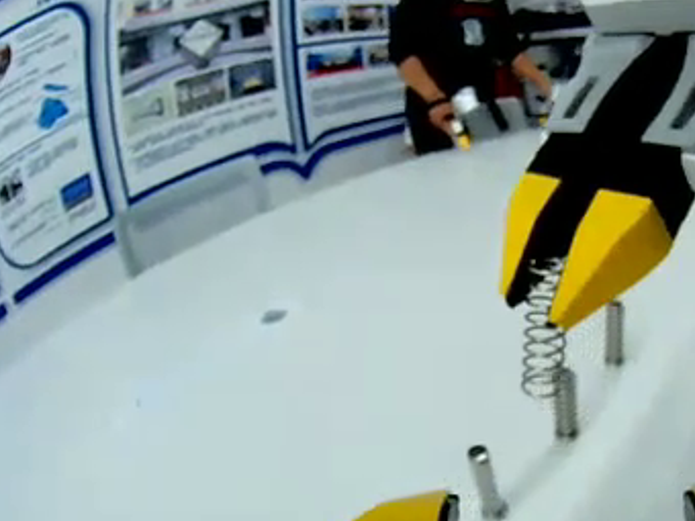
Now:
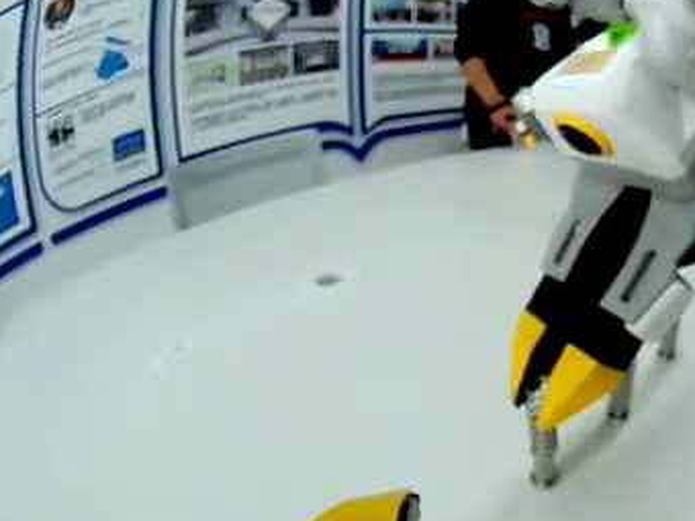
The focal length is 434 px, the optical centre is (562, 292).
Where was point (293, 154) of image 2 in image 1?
[237, 182]
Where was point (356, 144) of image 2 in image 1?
[300, 162]
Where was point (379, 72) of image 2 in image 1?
[316, 86]
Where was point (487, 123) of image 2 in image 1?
[427, 123]
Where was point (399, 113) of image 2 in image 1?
[339, 125]
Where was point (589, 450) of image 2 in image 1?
[539, 474]
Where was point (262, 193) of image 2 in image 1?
[208, 227]
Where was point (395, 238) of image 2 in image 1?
[337, 262]
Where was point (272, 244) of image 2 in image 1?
[219, 282]
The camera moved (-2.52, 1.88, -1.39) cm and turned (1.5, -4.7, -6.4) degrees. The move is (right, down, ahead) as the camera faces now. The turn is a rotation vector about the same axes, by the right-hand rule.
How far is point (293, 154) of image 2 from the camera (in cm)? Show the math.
Match in image 1: (237, 182)
Lens distortion: too large to triangulate
Depth ≈ 90.1 cm
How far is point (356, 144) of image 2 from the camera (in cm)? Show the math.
Match in image 1: (300, 162)
Lens distortion: too large to triangulate
Depth ≈ 207.2 cm
